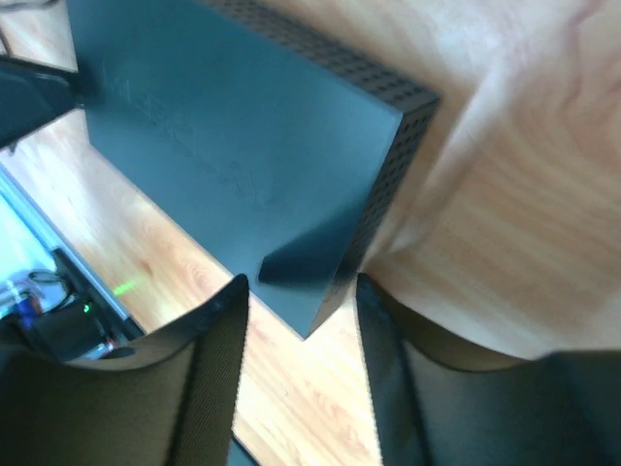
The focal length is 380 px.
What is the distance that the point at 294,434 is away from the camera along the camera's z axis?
0.255 m

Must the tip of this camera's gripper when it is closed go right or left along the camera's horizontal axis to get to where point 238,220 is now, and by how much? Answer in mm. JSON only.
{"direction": "left", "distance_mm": 25}

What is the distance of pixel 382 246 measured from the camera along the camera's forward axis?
0.442ft

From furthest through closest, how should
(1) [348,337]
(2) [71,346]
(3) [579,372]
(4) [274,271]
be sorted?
(2) [71,346]
(1) [348,337]
(4) [274,271]
(3) [579,372]

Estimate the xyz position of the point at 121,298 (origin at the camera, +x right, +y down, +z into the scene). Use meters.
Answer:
(-0.193, 0.070, 0.390)

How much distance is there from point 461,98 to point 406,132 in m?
0.020

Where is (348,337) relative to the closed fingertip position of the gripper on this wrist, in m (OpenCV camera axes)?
(0.020, 0.028, 0.022)

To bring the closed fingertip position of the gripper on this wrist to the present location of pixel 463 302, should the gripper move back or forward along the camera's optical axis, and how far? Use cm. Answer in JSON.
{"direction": "back", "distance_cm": 2.6}

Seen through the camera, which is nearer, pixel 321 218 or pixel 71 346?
pixel 321 218

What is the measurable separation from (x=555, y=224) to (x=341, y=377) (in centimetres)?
12.8

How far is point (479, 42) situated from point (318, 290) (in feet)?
0.281

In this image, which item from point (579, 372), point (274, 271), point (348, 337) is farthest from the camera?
point (348, 337)

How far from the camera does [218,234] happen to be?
15.5 centimetres

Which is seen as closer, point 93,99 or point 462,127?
point 462,127

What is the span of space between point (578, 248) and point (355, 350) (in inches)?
4.08

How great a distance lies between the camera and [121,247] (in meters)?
0.318

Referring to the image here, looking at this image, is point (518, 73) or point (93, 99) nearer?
point (518, 73)

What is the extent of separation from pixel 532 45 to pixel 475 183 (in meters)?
0.036

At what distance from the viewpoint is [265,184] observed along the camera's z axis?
0.123 metres

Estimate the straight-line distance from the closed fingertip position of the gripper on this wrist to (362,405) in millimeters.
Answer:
82

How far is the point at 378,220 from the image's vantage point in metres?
0.122

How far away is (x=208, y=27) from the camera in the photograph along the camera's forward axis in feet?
0.362

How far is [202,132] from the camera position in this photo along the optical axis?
13.4 centimetres

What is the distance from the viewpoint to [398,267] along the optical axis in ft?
0.442

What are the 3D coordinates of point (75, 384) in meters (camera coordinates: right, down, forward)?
(-0.026, 0.017, 0.042)

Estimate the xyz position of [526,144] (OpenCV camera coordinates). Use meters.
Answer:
(0.054, -0.022, 0.092)

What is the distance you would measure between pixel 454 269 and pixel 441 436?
2.60 inches
